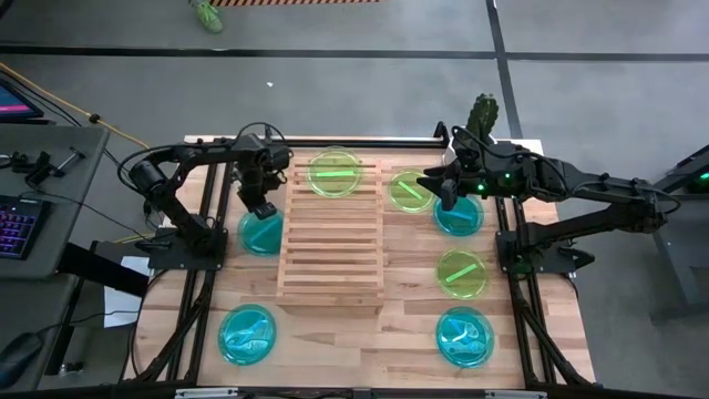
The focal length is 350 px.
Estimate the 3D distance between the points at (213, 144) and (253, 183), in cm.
18.2
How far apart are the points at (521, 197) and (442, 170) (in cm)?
17.2
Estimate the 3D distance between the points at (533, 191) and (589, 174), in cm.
12.5
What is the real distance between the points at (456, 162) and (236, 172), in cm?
62.5
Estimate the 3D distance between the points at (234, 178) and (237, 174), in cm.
1.9
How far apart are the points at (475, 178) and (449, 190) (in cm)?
7.5
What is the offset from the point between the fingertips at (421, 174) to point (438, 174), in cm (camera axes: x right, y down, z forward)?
3.7, 0.0, 0.3
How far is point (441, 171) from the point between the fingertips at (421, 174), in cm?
4.4
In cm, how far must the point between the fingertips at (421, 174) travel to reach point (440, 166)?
4.4
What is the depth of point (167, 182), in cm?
69.2
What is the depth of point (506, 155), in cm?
60.2
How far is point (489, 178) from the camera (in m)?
0.677
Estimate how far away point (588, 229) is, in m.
0.792
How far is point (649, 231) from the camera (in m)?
0.709
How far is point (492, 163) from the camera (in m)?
0.607
